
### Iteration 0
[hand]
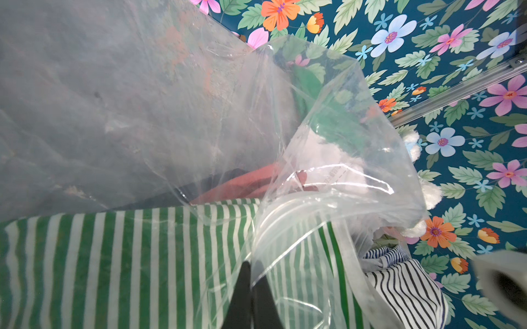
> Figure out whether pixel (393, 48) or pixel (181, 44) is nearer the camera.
pixel (181, 44)
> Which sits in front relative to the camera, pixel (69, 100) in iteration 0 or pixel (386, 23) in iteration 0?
pixel (69, 100) in iteration 0

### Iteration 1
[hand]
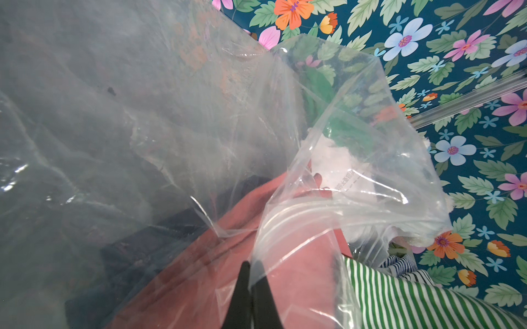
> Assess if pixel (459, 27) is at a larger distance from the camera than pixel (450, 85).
Nope.

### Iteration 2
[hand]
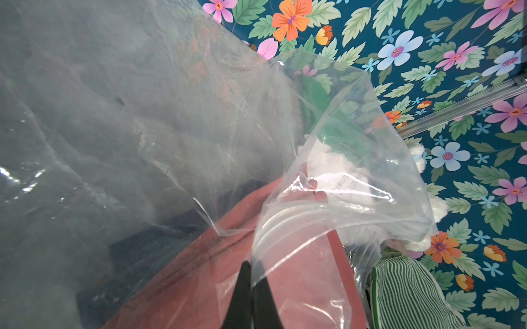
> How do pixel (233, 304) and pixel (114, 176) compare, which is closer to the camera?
pixel (233, 304)
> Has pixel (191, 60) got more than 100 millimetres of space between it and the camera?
Yep.
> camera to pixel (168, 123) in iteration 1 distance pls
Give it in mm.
191
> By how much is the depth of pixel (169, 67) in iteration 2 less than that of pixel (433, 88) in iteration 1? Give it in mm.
297
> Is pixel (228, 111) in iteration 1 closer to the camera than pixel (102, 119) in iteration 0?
Nope.
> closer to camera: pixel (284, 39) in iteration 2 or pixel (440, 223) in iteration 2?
pixel (284, 39) in iteration 2
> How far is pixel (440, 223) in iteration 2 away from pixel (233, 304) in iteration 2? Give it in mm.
788
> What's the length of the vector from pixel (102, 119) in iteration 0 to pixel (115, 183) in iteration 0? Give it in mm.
59
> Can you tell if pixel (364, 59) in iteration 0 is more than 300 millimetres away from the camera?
Yep.
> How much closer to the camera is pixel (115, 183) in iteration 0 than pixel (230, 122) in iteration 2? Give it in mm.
105
